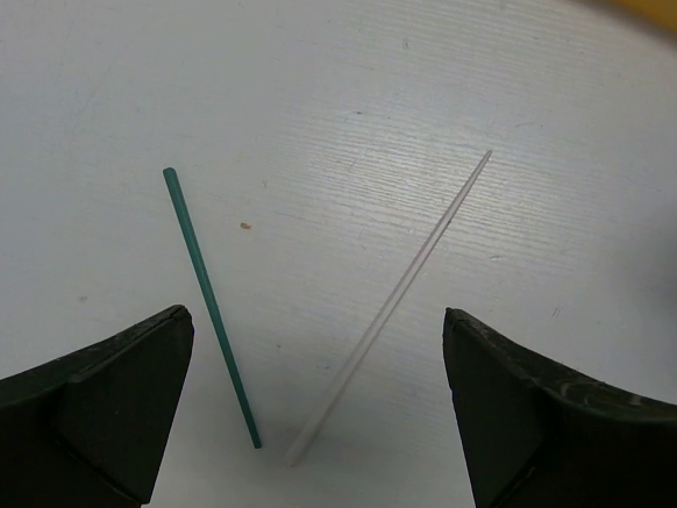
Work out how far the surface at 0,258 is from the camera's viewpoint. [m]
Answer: Approx. 0.305 metres.
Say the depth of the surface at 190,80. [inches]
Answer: Approx. 11.8 inches.
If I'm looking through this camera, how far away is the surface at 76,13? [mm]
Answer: Approx. 307 millimetres.
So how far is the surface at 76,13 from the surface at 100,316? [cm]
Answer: Approx. 20.6 centimetres.
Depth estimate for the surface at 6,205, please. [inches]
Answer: Approx. 12.1 inches.
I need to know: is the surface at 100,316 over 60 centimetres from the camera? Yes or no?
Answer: No.
